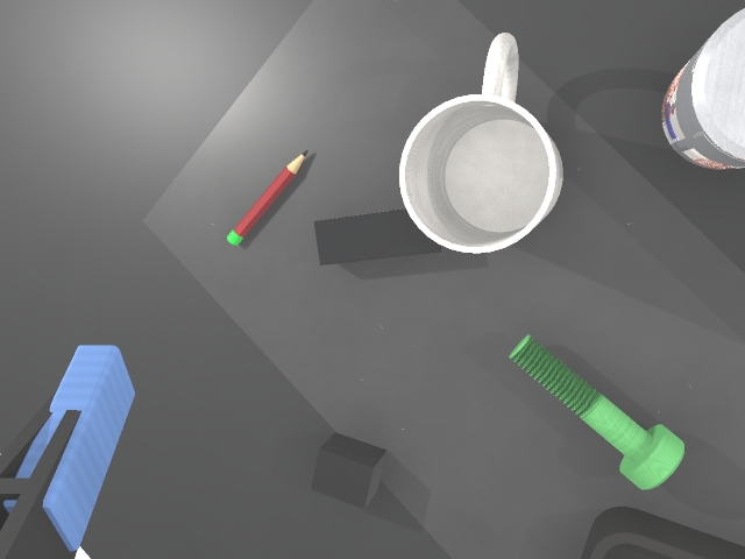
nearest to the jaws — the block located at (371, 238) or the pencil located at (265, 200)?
the block
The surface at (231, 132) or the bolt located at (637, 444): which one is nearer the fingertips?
the bolt located at (637, 444)
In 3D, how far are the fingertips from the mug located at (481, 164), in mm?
around 330mm
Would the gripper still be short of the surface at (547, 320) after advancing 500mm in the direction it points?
no
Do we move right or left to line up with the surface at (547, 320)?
right
